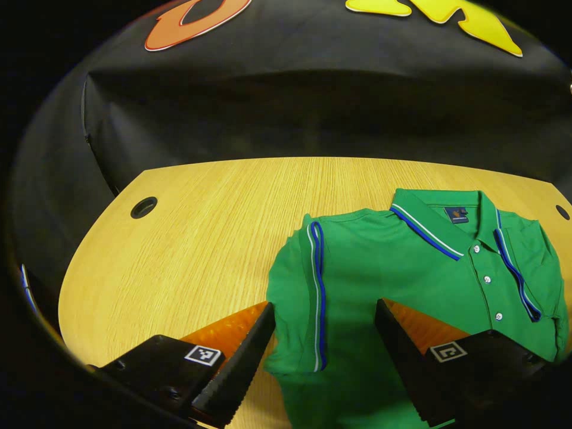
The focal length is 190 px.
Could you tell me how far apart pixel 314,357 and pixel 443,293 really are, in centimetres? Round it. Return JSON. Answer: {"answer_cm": 12}
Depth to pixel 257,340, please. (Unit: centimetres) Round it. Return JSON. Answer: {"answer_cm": 9}
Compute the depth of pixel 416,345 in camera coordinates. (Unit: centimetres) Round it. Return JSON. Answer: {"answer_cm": 5}
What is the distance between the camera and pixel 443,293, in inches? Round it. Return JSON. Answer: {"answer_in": 4}
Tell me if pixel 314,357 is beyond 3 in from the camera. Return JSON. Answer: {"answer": true}
